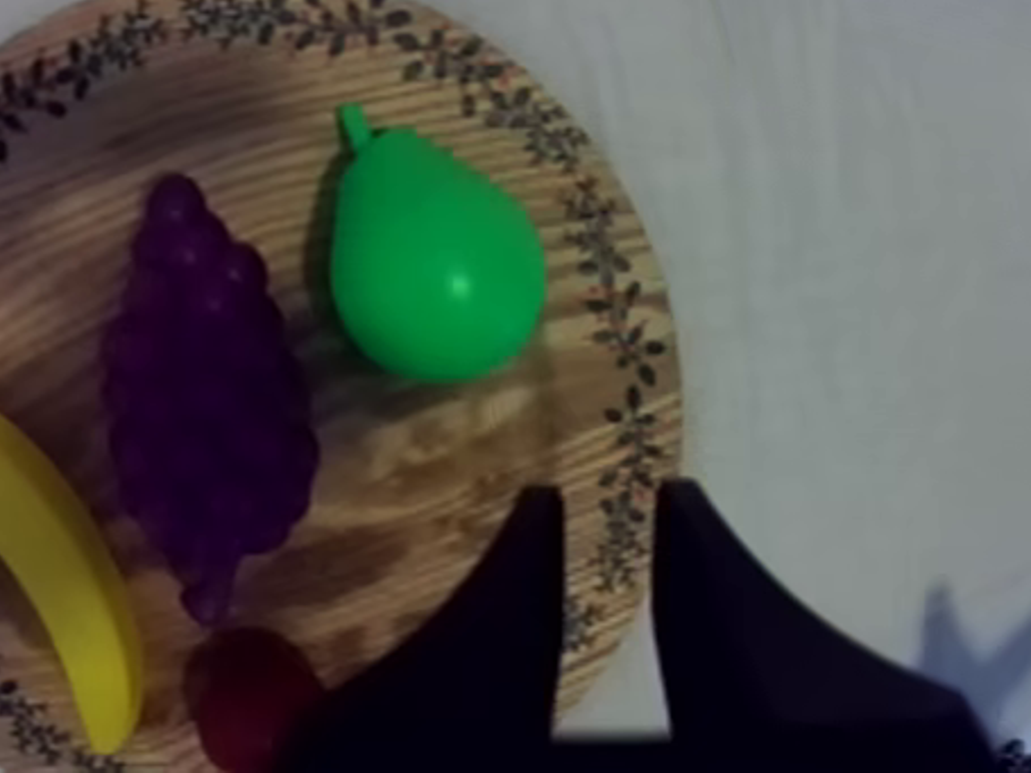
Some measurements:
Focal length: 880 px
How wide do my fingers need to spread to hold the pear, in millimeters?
about 69 mm
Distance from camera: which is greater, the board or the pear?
the board
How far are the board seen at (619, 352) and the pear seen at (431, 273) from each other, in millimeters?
about 105 mm
